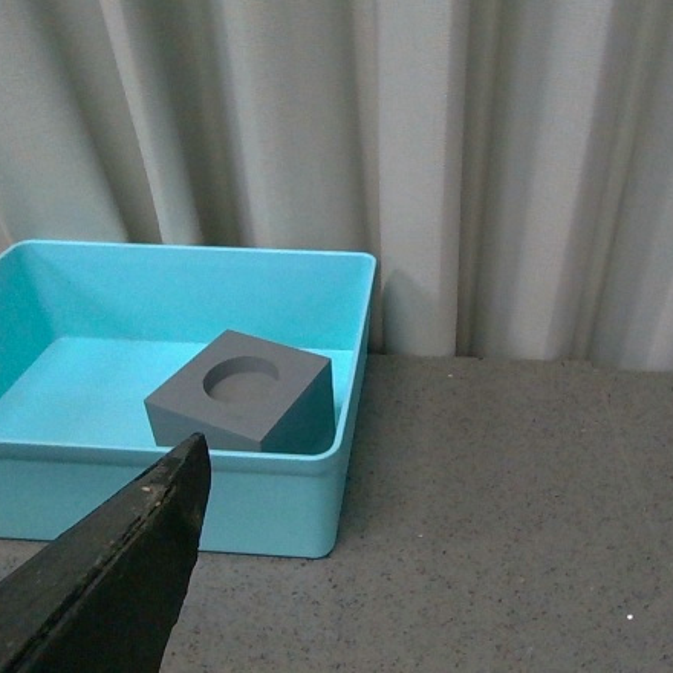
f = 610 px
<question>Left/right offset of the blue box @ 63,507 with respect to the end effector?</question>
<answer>21.2 cm to the left.</answer>
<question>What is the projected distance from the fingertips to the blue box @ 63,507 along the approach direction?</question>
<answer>Approximately 18.1 cm.</answer>
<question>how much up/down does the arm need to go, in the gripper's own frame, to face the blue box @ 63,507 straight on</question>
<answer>21.5 cm down.</answer>
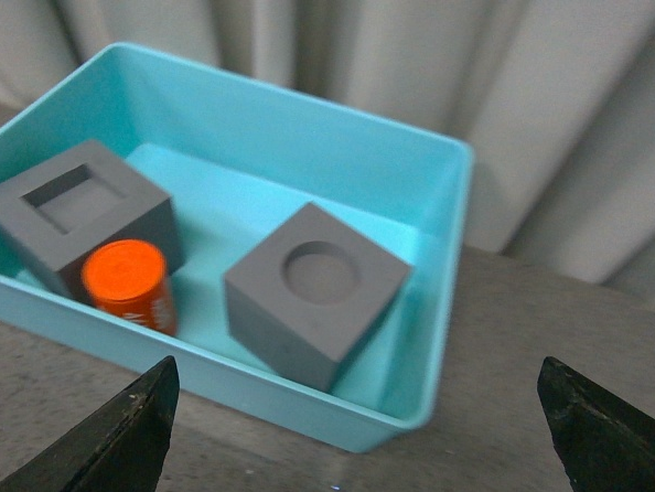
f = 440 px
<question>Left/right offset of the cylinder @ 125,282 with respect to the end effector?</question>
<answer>12.0 cm to the left.</answer>
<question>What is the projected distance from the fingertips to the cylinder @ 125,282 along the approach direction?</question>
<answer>Approximately 14.3 cm.</answer>
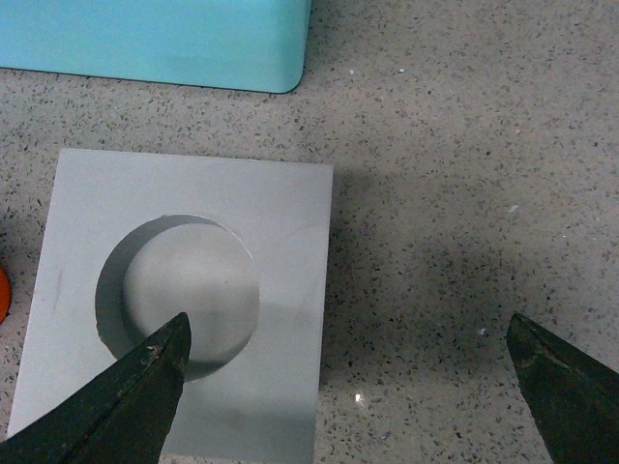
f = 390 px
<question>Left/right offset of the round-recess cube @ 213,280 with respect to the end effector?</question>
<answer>3.9 cm to the left.</answer>
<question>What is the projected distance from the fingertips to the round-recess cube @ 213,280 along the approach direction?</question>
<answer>Approximately 2.4 cm.</answer>
